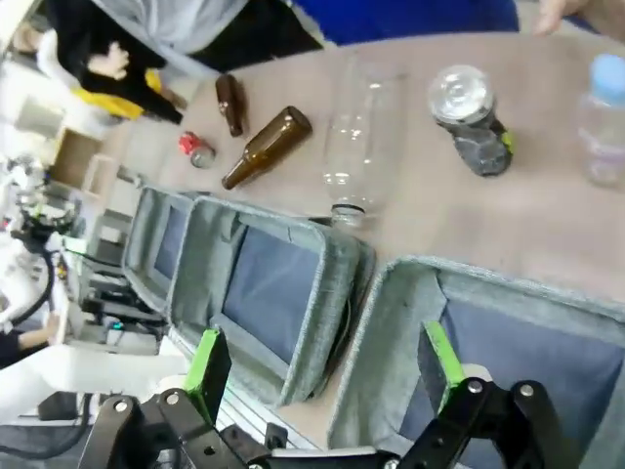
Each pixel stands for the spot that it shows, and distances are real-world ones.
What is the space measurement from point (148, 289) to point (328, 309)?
473 millimetres

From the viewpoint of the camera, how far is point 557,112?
0.313 metres

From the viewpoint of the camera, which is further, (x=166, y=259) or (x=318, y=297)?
(x=166, y=259)

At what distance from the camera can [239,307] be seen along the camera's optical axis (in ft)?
1.854

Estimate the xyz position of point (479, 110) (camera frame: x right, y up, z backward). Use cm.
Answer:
(13.3, 10.4, -24.9)

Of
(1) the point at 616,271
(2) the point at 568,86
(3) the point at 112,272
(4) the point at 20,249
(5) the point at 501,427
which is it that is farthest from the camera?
(3) the point at 112,272

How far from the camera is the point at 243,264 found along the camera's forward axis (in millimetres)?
585

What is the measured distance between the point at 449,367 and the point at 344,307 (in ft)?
0.956

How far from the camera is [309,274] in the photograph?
0.487 metres

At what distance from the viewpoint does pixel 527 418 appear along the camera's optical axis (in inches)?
2.93

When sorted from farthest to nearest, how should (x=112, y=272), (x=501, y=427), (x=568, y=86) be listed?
(x=112, y=272)
(x=568, y=86)
(x=501, y=427)

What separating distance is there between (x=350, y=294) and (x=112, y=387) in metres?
0.683

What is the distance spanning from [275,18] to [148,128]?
1.820 m

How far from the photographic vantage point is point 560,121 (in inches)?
12.19

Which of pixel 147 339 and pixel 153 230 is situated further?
pixel 147 339

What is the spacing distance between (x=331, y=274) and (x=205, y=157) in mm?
503

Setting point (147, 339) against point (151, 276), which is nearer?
point (151, 276)

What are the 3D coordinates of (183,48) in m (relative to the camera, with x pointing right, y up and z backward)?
(-0.369, 0.544, -0.855)

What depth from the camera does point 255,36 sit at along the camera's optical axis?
90.7cm

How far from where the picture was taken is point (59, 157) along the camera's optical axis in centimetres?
202.1

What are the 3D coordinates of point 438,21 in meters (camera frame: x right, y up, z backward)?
(0.205, 0.357, -0.478)

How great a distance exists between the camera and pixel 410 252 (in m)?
0.401

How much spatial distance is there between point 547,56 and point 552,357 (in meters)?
0.348
